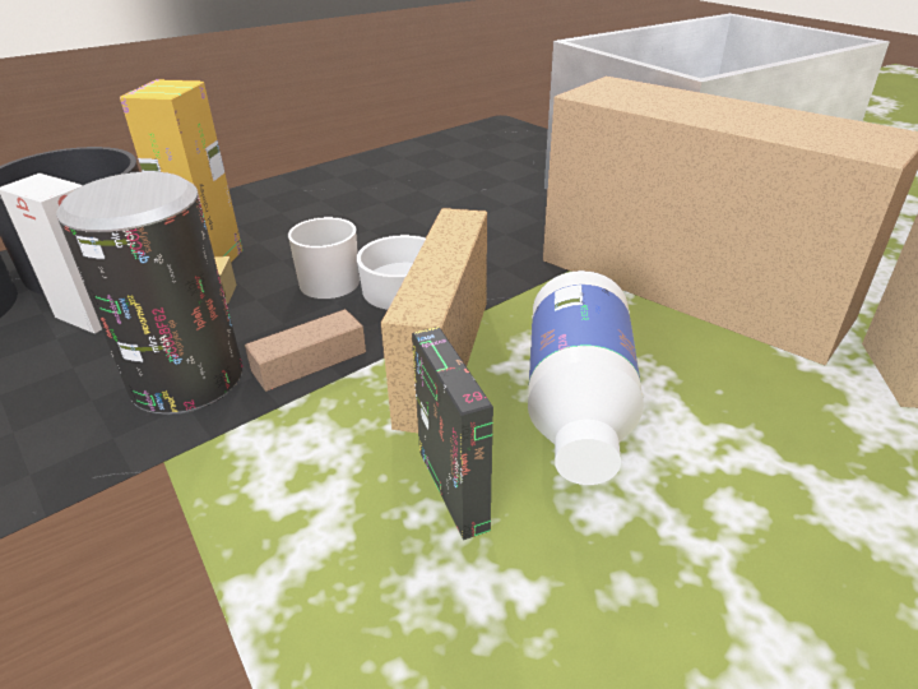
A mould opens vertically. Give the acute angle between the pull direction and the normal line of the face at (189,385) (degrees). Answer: 90 degrees
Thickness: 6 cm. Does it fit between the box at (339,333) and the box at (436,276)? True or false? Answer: False
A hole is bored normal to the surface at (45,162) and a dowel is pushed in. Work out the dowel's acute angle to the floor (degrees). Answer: 0 degrees
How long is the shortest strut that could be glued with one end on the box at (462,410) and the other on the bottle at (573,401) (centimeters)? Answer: 3 cm
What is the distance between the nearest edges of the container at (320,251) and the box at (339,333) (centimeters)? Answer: 5 cm
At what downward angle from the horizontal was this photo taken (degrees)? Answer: 36 degrees
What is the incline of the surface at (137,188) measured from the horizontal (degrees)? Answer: 0 degrees
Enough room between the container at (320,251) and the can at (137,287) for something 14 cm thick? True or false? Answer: False
